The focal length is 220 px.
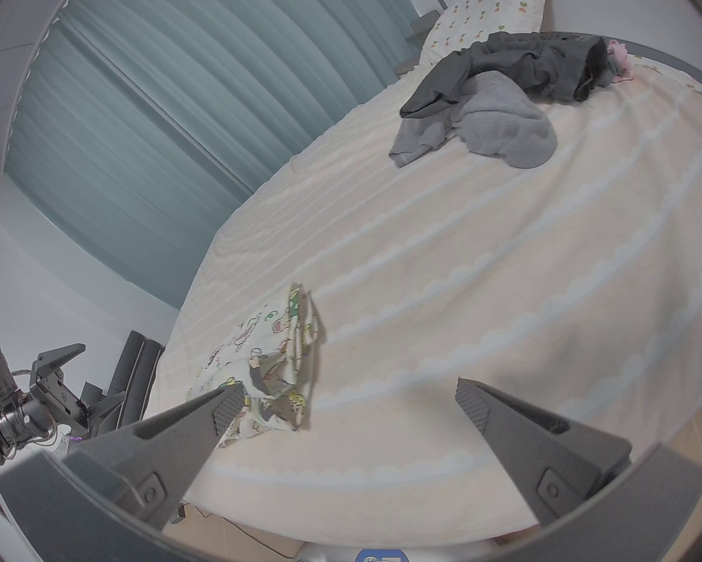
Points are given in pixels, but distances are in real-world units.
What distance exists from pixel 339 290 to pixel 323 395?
0.137m

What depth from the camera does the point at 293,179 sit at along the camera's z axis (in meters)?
0.819

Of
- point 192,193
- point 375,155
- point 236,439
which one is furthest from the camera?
point 192,193

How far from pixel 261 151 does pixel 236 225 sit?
0.645 metres

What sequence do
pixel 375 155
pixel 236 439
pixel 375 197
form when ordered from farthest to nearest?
pixel 375 155, pixel 375 197, pixel 236 439

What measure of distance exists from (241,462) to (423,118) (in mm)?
616

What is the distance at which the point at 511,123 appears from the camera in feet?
0.643

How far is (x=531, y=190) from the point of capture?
20.2 centimetres

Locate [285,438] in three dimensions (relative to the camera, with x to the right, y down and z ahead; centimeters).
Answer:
(-7.3, 17.9, 21.7)

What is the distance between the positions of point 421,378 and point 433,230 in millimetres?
174

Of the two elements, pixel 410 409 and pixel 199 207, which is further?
pixel 199 207

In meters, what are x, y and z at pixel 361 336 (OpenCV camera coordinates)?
(0.012, 0.061, 0.244)

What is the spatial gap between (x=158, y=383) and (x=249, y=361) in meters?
0.795

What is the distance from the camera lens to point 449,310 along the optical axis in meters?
0.199

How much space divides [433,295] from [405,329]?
4.5 centimetres

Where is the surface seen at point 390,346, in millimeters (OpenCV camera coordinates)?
(39, 65, 216)

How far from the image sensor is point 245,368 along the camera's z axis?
21.6 cm

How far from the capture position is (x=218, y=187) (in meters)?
1.392

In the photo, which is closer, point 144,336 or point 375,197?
point 375,197

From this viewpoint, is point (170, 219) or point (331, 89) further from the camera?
point (170, 219)

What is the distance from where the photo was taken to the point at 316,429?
0.205 m

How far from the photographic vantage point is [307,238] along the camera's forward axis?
44.6 centimetres

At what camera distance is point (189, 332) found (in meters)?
0.641
